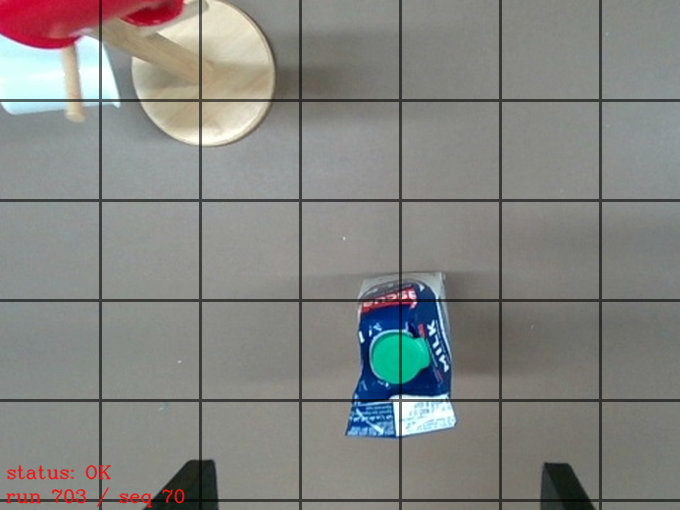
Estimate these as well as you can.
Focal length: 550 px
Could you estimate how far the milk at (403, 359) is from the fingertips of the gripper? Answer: 7.0 inches.
